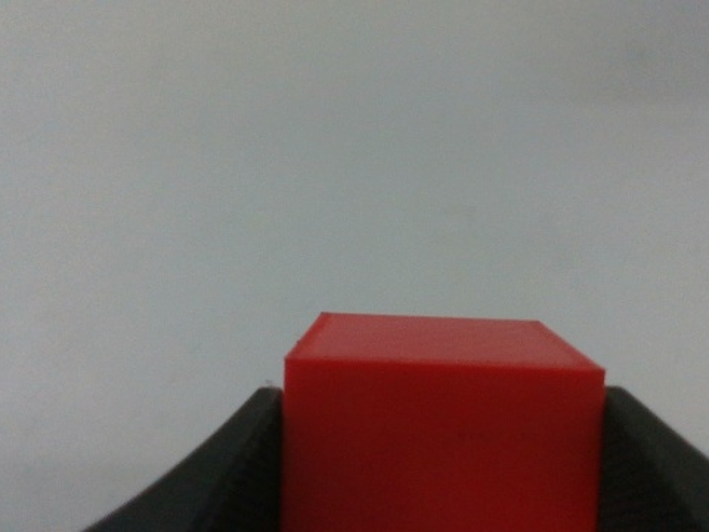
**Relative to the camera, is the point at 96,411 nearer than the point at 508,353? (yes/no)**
No

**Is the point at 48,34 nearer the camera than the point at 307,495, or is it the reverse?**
The point at 307,495

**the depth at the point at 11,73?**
Around 33.9 cm

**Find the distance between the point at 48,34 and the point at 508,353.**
Around 30.4 cm

